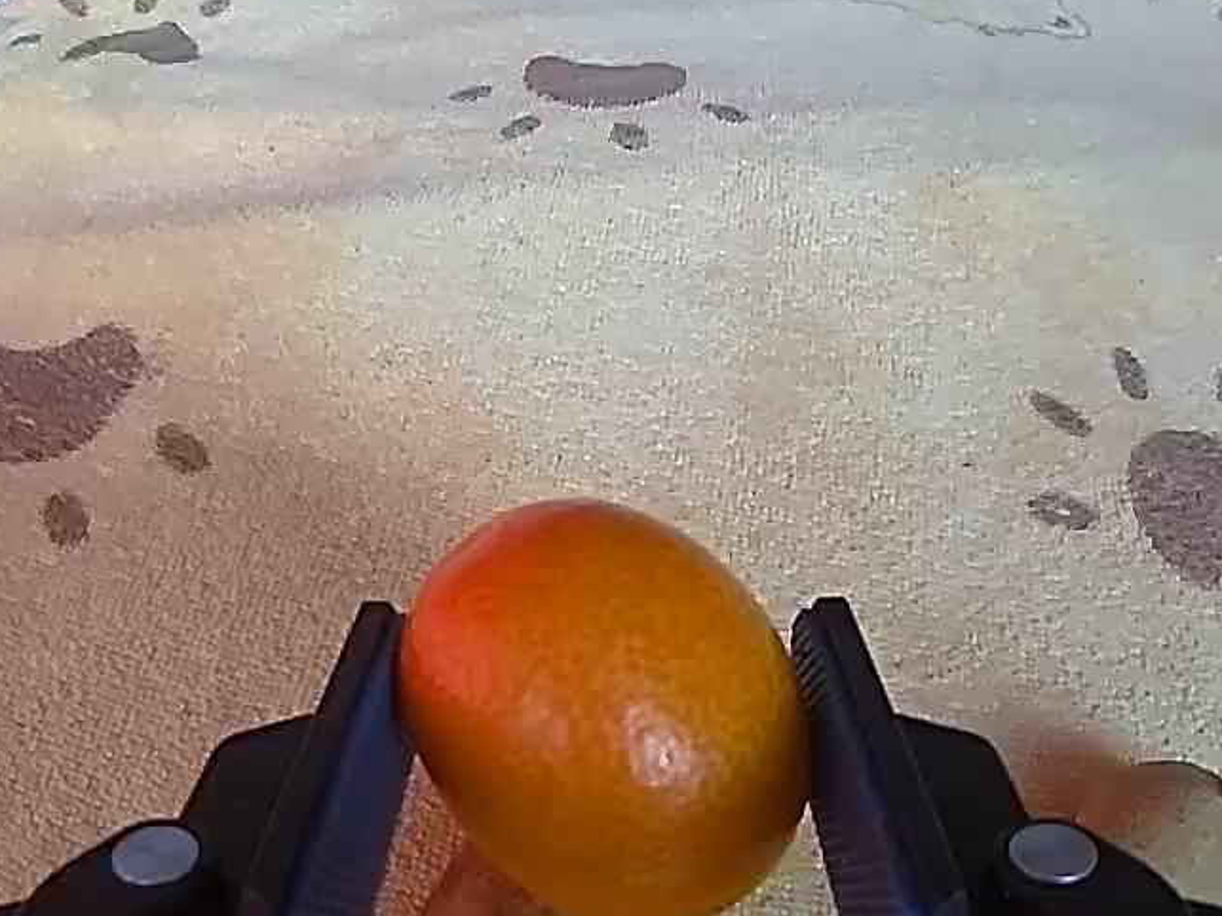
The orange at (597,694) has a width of 3.3 centimetres.
